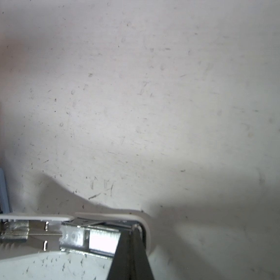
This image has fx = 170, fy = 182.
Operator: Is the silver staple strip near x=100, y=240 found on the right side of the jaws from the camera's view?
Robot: no
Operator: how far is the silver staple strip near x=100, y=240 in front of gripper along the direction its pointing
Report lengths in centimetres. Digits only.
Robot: 0.9
